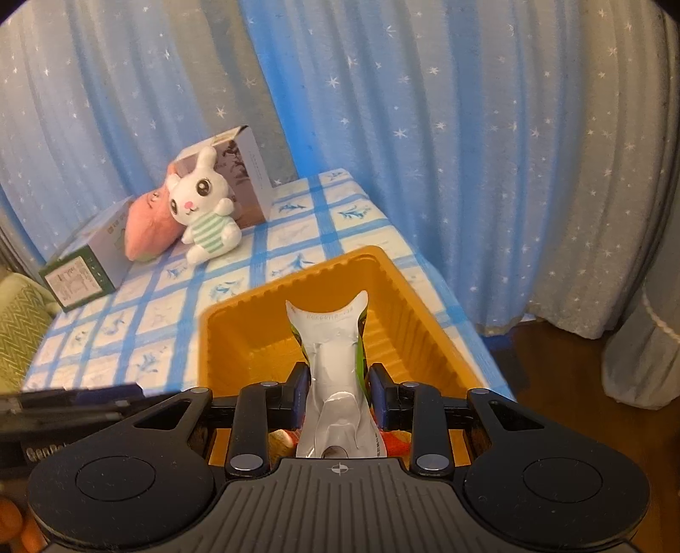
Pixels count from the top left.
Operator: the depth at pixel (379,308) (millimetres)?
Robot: 347 millimetres
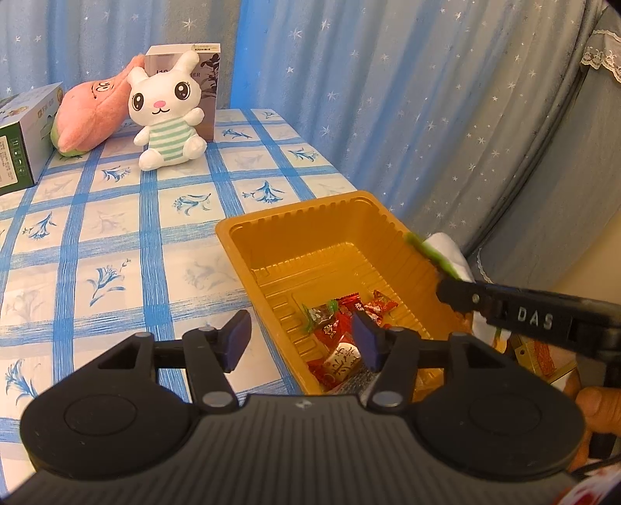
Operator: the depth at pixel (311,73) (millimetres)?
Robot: 644 millimetres
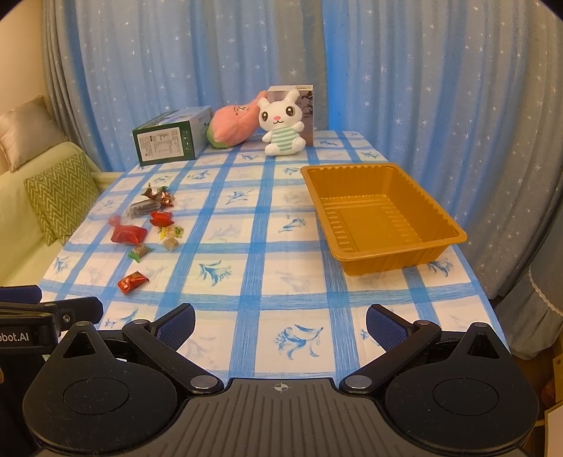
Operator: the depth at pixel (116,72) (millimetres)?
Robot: 935 millimetres
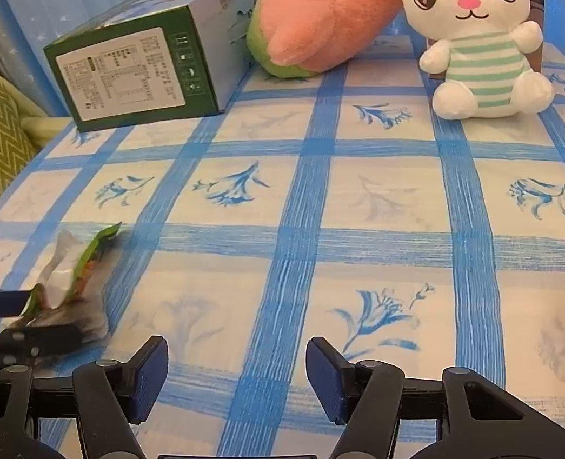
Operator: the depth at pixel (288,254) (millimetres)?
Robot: 263 millimetres
